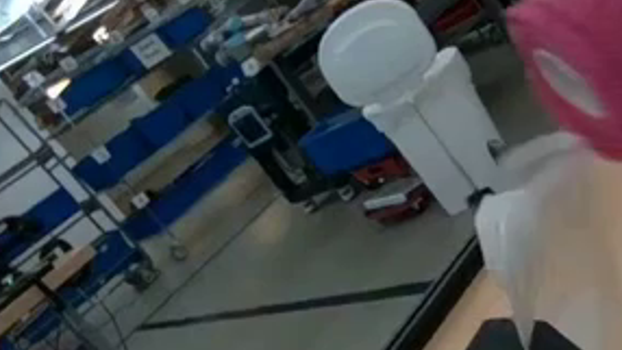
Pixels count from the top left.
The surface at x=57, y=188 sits 545.9 cm from the camera.
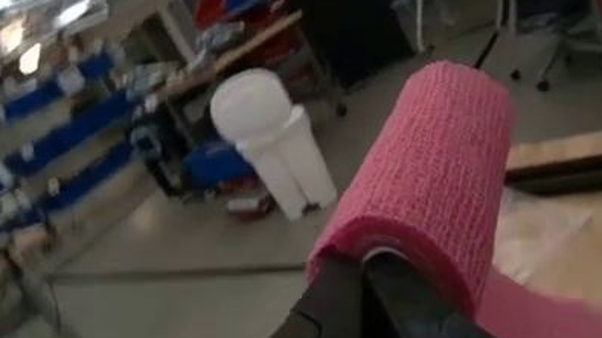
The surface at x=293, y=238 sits 285.6 cm from the camera.
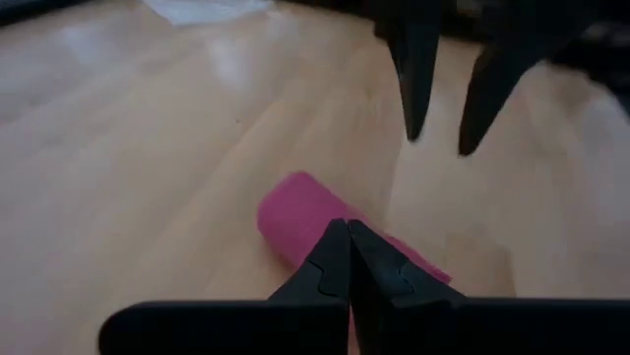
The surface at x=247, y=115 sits 29.8 cm from the camera.
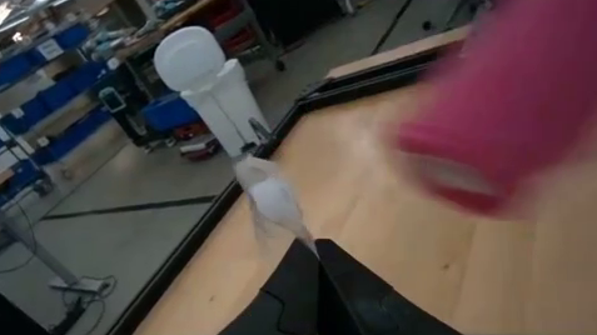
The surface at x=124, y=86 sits 368.7 cm from the camera.
